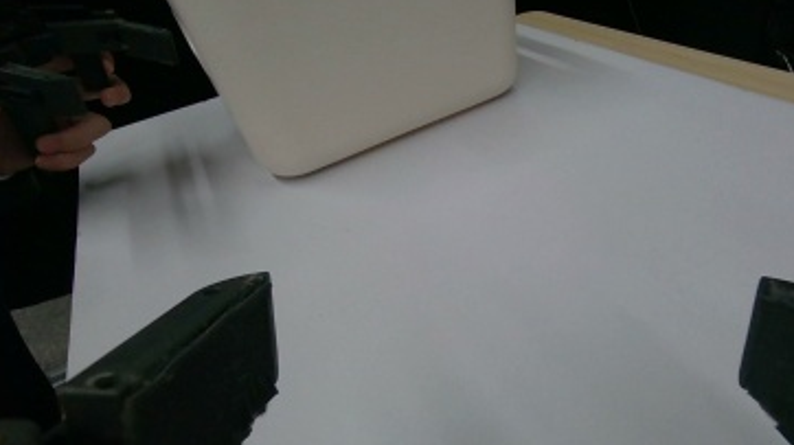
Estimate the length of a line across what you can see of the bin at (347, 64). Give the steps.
Physical size ≈ 24.5 cm
Edges: (213, 83), (514, 83)
Size in the image = 514 − 213 = 301 px
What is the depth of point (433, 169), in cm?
36.0
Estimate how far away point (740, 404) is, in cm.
18.5
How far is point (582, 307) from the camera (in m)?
0.236
